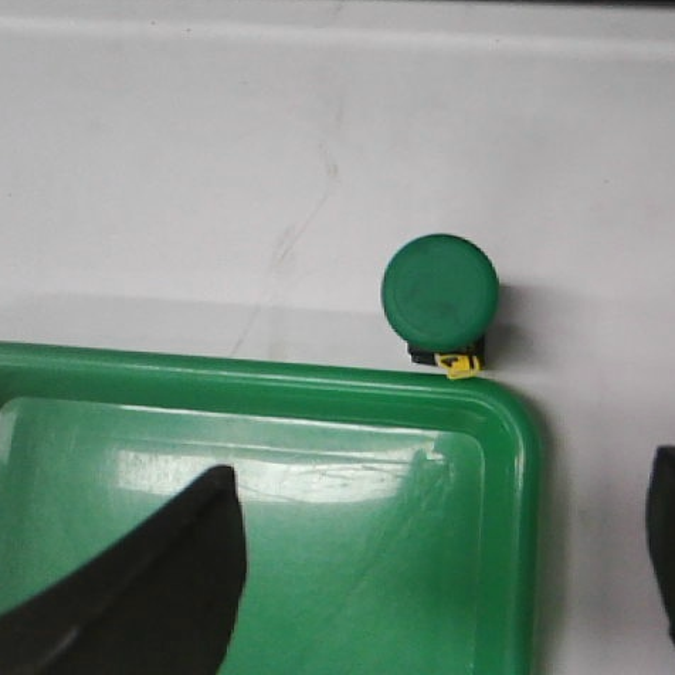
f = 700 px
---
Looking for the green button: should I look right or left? Right
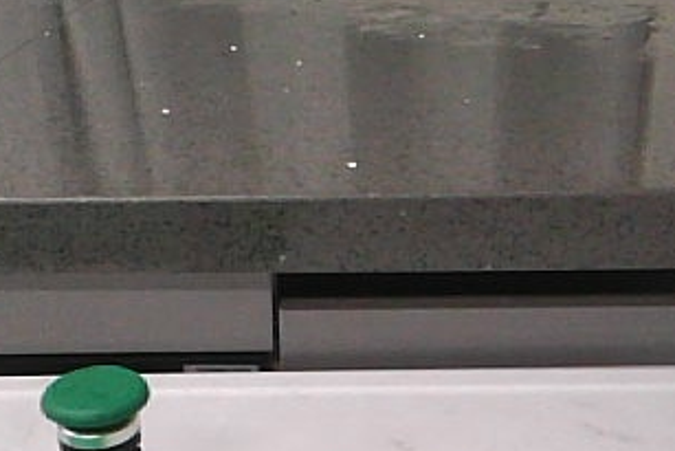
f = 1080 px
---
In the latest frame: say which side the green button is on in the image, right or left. Left
